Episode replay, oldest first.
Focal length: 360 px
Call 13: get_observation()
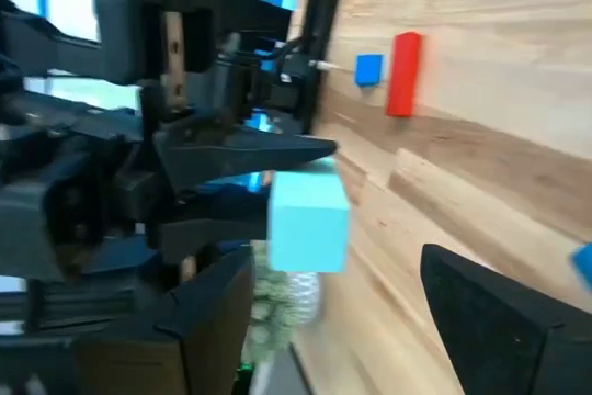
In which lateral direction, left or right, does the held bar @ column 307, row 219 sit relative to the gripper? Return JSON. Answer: {"answer": "left"}
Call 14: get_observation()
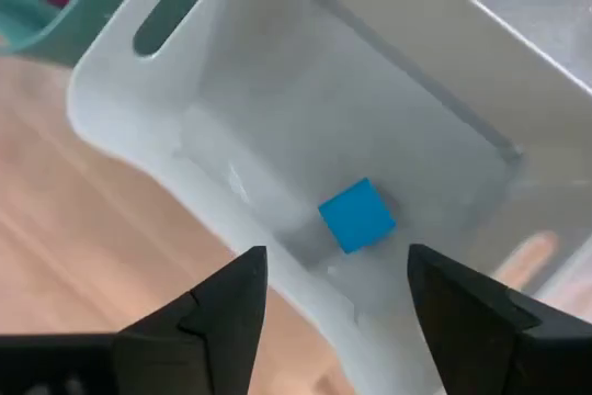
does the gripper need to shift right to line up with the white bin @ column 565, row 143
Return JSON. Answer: {"answer": true}
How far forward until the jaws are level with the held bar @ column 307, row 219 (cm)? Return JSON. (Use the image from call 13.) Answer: {"answer_cm": 3.3}
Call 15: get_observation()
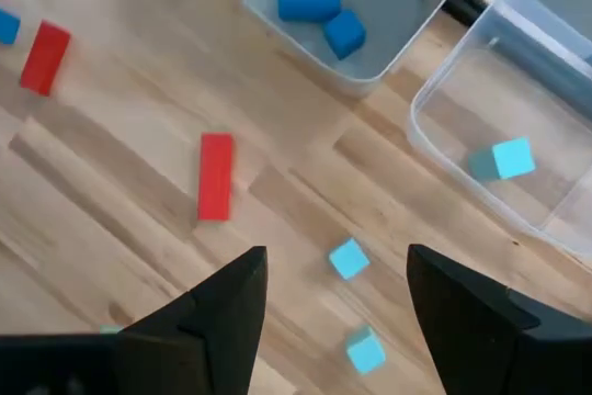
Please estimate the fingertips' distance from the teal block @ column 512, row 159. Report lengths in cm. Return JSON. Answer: {"answer_cm": 26.9}
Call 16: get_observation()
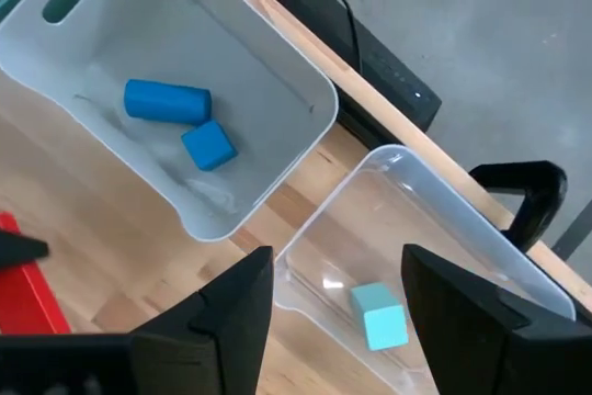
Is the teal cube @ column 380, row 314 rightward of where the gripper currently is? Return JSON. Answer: {"answer": true}
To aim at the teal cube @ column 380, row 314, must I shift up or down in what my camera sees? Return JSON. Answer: {"answer": "down"}
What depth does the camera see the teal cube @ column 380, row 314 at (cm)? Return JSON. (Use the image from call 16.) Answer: {"answer_cm": 26.2}
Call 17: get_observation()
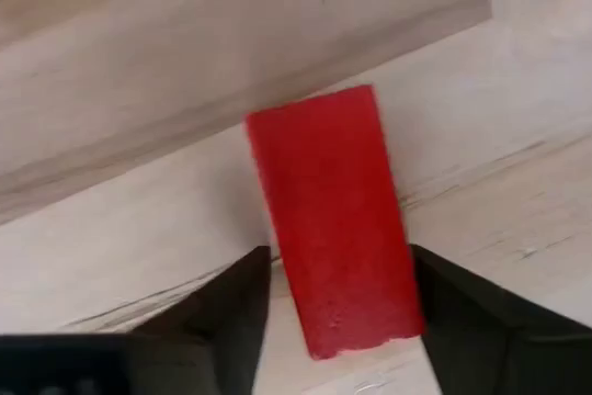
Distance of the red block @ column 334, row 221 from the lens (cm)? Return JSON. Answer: {"answer_cm": 8.1}
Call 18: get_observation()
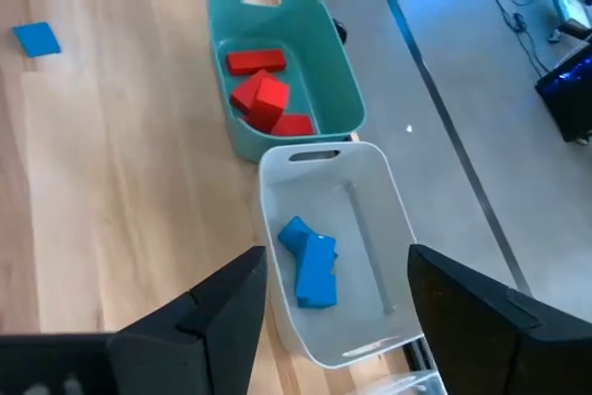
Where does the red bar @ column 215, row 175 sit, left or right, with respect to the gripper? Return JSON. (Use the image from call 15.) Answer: {"answer": "left"}
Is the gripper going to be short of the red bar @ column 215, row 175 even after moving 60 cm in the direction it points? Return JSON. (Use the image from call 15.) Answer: {"answer": false}
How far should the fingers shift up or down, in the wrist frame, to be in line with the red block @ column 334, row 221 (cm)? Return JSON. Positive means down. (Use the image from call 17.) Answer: {"down_cm": -2.3}
